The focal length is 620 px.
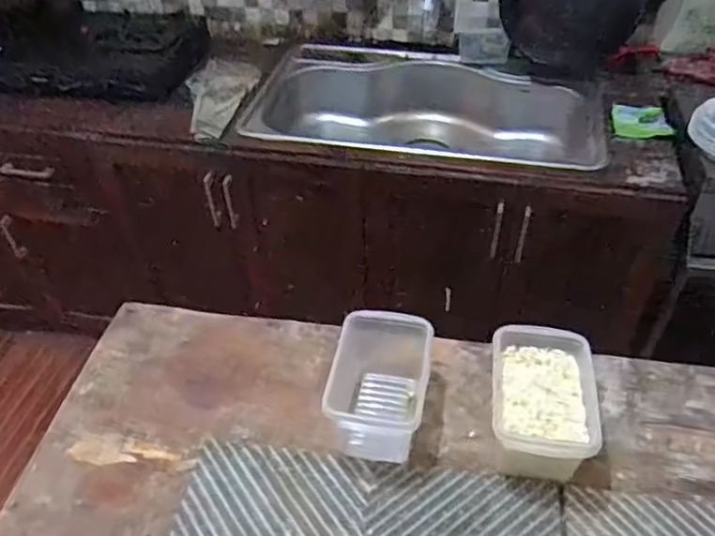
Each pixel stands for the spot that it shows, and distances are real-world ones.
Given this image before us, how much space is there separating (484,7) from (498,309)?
0.802 metres

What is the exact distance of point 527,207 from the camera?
1.341 meters

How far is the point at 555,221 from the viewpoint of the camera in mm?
1340

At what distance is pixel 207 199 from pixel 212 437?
0.887 m

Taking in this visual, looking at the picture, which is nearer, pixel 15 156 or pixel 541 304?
pixel 541 304

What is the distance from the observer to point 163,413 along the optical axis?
760mm

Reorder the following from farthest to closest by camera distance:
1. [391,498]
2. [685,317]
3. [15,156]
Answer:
[15,156] → [685,317] → [391,498]

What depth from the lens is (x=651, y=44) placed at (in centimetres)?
154.0

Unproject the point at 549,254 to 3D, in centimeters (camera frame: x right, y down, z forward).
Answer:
(42.3, -3.0, 136.8)

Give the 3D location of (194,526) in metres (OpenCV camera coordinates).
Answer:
(-0.169, 0.268, 0.642)

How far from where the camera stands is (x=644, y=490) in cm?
66.5

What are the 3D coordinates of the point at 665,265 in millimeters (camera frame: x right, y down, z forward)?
(671, -5, 1349)

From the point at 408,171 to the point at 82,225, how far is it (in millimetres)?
1006

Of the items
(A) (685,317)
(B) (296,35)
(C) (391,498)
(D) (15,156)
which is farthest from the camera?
(B) (296,35)

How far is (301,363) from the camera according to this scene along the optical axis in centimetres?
81.3

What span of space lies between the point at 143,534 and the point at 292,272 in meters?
0.978

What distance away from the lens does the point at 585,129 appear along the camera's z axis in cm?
159.9

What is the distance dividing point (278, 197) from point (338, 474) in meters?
0.941

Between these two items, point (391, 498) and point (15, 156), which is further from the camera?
point (15, 156)

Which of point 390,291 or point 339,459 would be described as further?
point 390,291

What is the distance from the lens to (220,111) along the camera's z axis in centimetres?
150.8

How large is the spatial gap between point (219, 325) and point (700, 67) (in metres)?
1.346

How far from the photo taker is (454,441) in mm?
713
